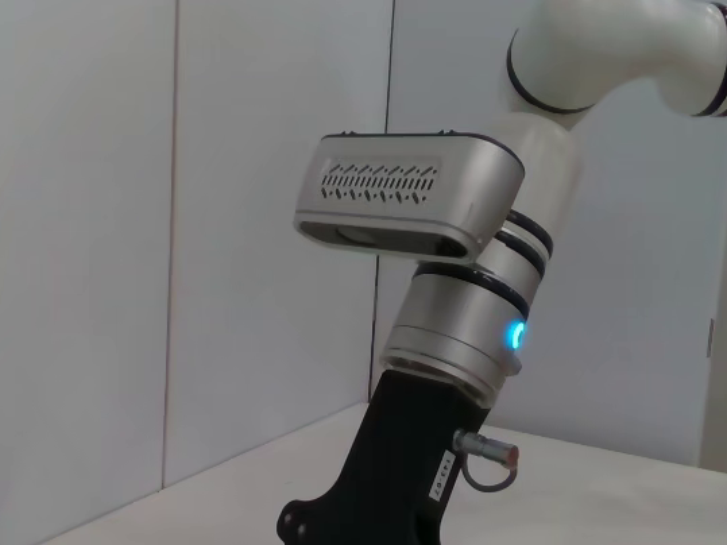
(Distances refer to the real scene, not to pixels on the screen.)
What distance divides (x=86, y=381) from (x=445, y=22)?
24.45 inches

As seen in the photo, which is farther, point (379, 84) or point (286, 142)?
point (379, 84)

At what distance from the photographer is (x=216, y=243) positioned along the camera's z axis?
0.74 metres

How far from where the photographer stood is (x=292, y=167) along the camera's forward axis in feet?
2.77

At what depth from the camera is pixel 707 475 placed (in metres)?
0.87

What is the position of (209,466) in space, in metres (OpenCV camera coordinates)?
(-0.145, 0.183, 0.773)

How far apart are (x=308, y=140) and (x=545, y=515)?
440 millimetres

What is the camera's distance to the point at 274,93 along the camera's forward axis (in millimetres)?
803

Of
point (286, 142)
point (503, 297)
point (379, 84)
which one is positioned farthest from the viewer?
point (379, 84)

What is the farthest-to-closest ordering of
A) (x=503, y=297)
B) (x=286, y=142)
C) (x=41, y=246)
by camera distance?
(x=286, y=142) > (x=41, y=246) > (x=503, y=297)

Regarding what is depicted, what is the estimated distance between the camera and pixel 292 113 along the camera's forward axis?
2.745 feet

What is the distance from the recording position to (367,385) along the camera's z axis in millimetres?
1065

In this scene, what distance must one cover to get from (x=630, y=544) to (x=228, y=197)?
456 millimetres

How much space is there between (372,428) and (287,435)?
1.749 ft

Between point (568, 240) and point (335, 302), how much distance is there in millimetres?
280

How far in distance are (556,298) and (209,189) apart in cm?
44.8

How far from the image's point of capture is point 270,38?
2.587ft

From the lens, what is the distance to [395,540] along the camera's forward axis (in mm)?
355

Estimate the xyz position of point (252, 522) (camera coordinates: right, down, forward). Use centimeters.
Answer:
(-8.9, 20.3, 66.1)

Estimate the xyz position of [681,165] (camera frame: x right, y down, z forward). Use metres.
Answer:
(0.346, -0.117, 0.911)

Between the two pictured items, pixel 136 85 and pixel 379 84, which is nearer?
pixel 136 85

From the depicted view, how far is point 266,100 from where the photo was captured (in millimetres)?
792

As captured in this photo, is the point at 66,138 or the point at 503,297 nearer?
the point at 503,297
